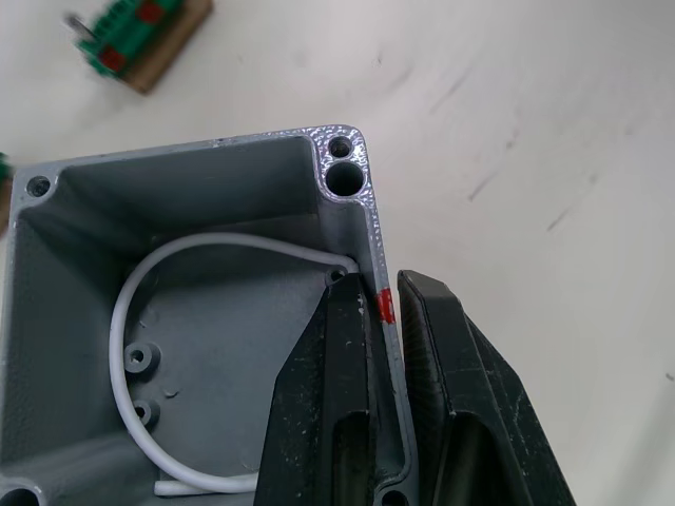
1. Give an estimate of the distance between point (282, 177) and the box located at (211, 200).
1.9 cm
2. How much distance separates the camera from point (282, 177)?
9.5 cm
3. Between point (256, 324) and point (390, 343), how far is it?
4.5 cm
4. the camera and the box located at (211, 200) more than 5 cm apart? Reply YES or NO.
YES
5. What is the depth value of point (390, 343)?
7.5 cm
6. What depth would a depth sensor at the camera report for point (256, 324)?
10.8 cm
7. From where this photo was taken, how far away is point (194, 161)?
8.5 cm
